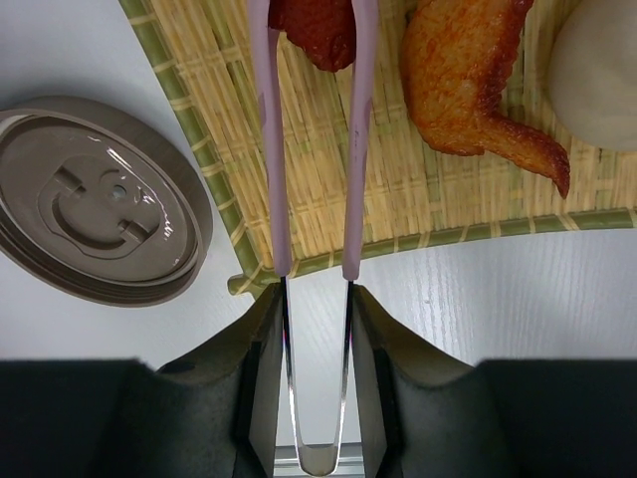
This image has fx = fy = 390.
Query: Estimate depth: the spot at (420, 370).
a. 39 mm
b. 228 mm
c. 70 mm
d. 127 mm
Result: c.
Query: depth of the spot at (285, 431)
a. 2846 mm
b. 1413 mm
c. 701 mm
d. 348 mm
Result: d.
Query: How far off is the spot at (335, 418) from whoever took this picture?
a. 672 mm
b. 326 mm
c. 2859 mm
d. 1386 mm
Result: b.
